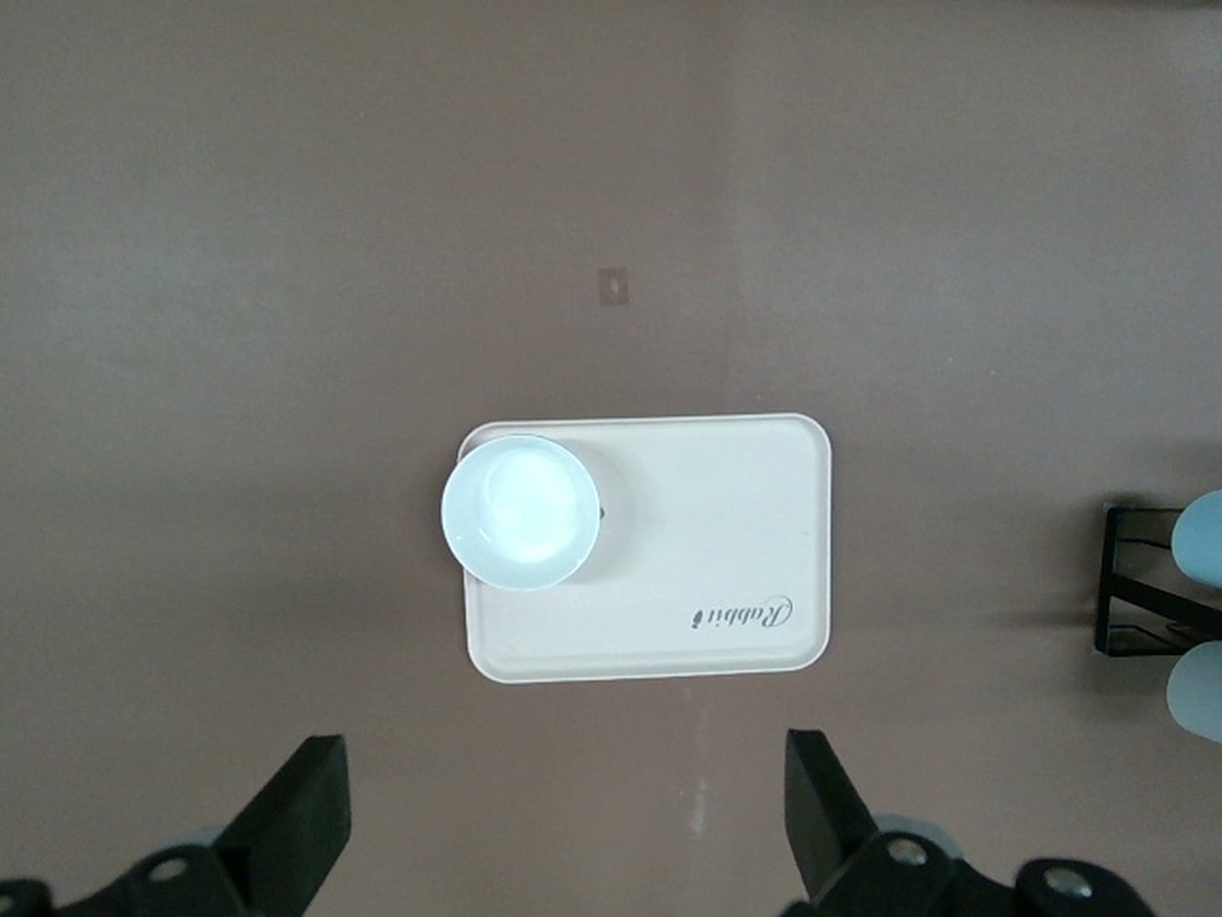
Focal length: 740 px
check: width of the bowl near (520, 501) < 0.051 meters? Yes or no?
No
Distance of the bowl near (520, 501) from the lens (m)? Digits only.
0.593
